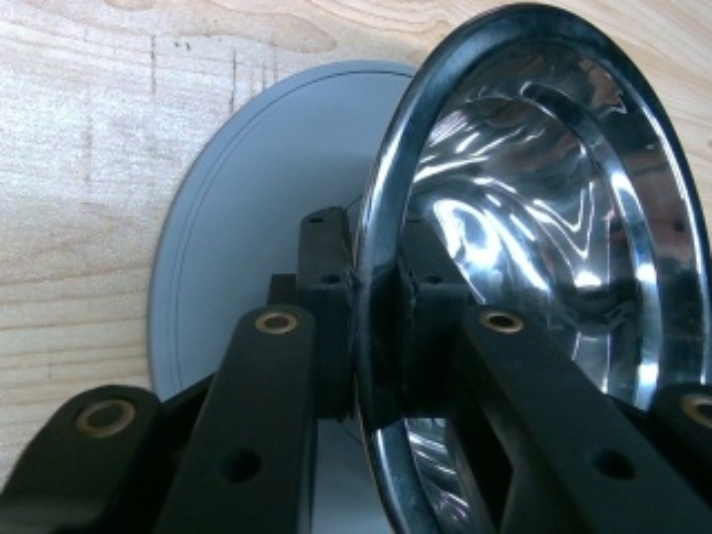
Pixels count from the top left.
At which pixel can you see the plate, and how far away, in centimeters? (250, 223), 12.1 cm
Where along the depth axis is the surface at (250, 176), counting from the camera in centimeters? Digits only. 12.2
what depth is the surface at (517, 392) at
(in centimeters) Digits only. 6.3
